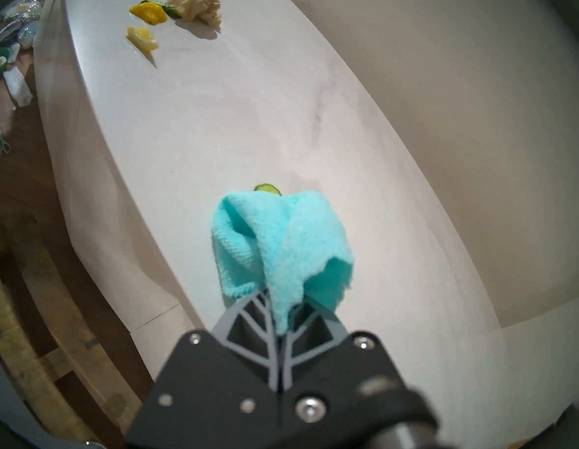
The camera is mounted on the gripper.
Estimate the true distance between the point at [415, 323] and the point at [181, 194].
approx. 28.4 cm
In this picture, how far from the camera is the point at [181, 194]?
approx. 13.8 cm
What's the length of the vector from the point at [471, 314] to the point at [422, 327]?
approx. 32.3 cm
